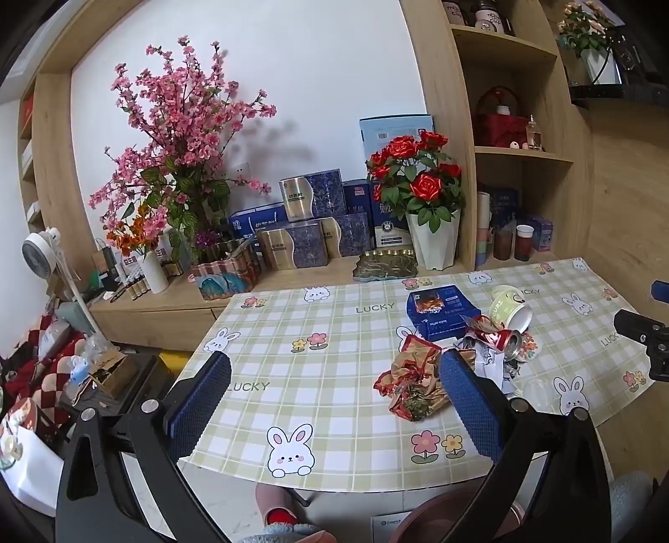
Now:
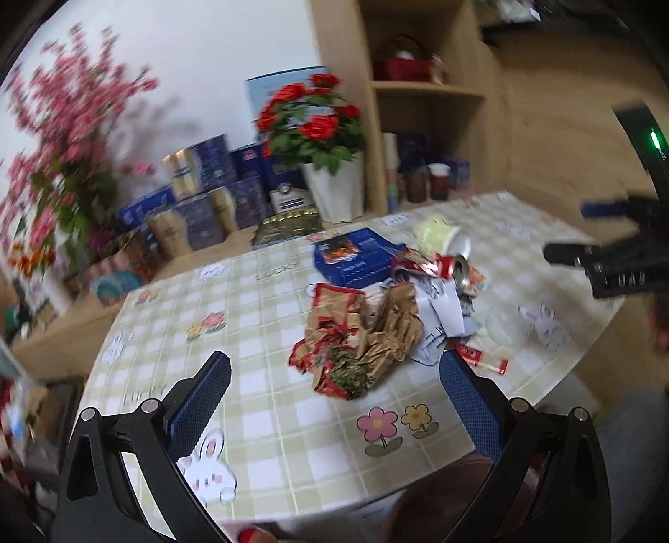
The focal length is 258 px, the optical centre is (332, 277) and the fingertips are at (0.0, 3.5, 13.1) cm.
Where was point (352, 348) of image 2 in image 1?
[423, 386]
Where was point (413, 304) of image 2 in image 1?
[472, 364]
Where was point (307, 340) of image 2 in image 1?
[392, 373]
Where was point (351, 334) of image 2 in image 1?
[425, 377]
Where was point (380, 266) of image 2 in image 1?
[458, 325]
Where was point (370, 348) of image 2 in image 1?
[436, 390]
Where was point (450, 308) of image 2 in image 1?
[495, 373]
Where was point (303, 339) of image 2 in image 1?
[389, 371]
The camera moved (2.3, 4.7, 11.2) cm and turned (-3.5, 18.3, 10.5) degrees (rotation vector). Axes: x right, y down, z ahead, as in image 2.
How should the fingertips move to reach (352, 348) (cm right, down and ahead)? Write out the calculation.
In image 1: (423, 386)
Lens distortion: too large to triangulate
Depth by eye ≈ 24.2 cm
Right of the camera = (x - centre x) × depth / focal length = (352 - 332) × 24.2 / 258 = 1.9 cm
Down from the camera = (y - centre y) × depth / focal length = (348 - 277) × 24.2 / 258 = 6.7 cm
Offset = (right, down, depth) - fingertips = (1.9, 6.7, 24.2) - (0.0, 3.5, 13.1) = (1.9, 3.2, 11.1) cm
Would the fingertips close on that exact spot? no
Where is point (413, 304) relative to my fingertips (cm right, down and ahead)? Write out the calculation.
In image 1: (472, 364)
Lens distortion: too large to triangulate
Depth by eye ≈ 25.4 cm
Right of the camera ≈ 8.3 cm
Down from the camera ≈ 2.7 cm
Offset = (right, down, depth) - fingertips = (8.3, 2.7, 25.4) - (0.0, 3.5, 13.1) = (8.3, -0.8, 12.3) cm
Would the fingertips close on that exact spot? no
